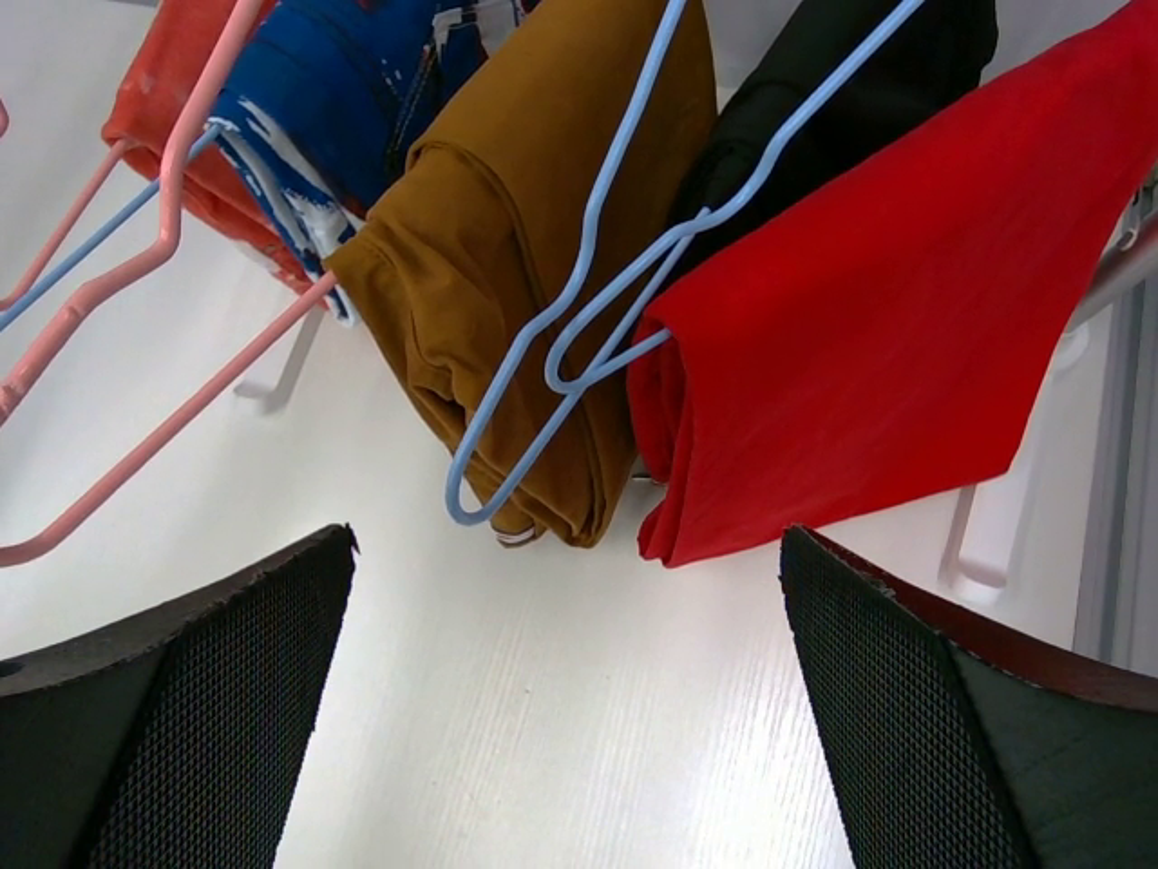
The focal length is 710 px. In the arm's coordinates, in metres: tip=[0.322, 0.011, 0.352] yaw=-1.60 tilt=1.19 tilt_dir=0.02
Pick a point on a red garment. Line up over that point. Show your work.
Red garment: at (851, 370)
Going straight down, the gripper lands at: (627, 626)
Error right in the picture ≈ 0.099 m
Error up in the picture ≈ 0.085 m
Picture right, in the arm's axes = (cos(yaw), sin(yaw)) = (cos(-1.60), sin(-1.60)) = (-0.029, -1.000)
Picture up, in the arm's axes = (-sin(yaw), cos(yaw)) = (1.000, -0.029)
Move = error right * picture right + error up * picture up = 0.099 * (-0.029, -1.000) + 0.085 * (1.000, -0.029) = (0.082, -0.101) m
Target = tip + move = (0.322, 0.011) + (0.082, -0.101) = (0.404, -0.090) m
Length of the move = sqrt(0.082^2 + (-0.101)^2) = 0.130 m
Lined up before moving (within 0.02 m)? 0.130 >= 0.02, so no
